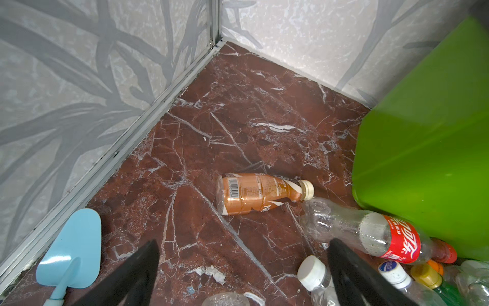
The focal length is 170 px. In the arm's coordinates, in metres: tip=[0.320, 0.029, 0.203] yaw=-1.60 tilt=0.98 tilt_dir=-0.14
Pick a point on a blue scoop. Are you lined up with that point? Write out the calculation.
Blue scoop: at (71, 249)
Spot straight below the gripper: (221, 252)
Error right in the picture ≈ -0.203 m
Error up in the picture ≈ 0.005 m
Picture right, in the arm's axes = (cos(yaw), sin(yaw)) = (cos(-1.60), sin(-1.60)) = (-0.029, -1.000)
Picture up, in the arm's axes = (-sin(yaw), cos(yaw)) = (1.000, -0.029)
Move = error right × picture right + error up × picture up = -0.203 × (-0.029, -1.000) + 0.005 × (1.000, -0.029) = (0.011, 0.203) m
Goal = tip + move = (0.320, 0.029) + (0.011, 0.203) = (0.331, 0.232) m
Distance to move = √(0.011² + 0.203²) = 0.203 m
Lined up (within 0.02 m)? 0.203 ≥ 0.02, so no
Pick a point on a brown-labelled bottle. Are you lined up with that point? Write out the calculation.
Brown-labelled bottle: at (254, 193)
Spot straight below the gripper: (221, 252)
Error right in the picture ≈ 0.040 m
Error up in the picture ≈ 0.070 m
Picture right, in the arm's axes = (cos(yaw), sin(yaw)) = (cos(-1.60), sin(-1.60)) = (-0.029, -1.000)
Picture up, in the arm's axes = (-sin(yaw), cos(yaw)) = (1.000, -0.029)
Move = error right × picture right + error up × picture up = 0.040 × (-0.029, -1.000) + 0.070 × (1.000, -0.029) = (0.069, -0.042) m
Goal = tip + move = (0.320, 0.029) + (0.069, -0.042) = (0.389, -0.013) m
Distance to move = √(0.069² + (-0.042)²) = 0.081 m
Lined up (within 0.02 m)? 0.081 ≥ 0.02, so no
